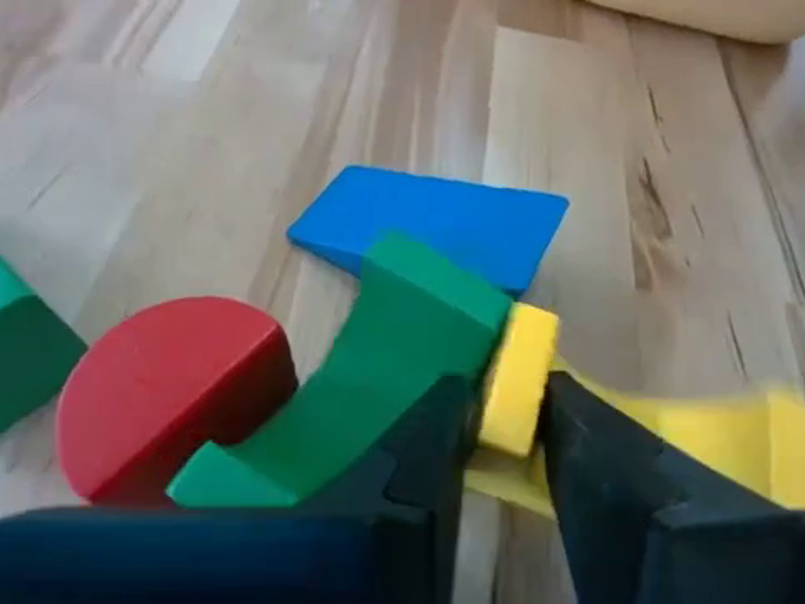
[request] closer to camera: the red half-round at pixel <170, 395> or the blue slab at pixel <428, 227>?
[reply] The red half-round.
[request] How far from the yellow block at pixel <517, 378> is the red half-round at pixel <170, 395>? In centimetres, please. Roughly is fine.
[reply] Looks like 6 centimetres.
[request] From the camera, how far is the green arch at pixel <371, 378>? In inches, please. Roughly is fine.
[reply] Depth: 4 inches.
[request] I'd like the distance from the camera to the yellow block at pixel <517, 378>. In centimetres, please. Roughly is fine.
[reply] 9 centimetres or so.
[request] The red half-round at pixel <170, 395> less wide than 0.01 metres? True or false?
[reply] false
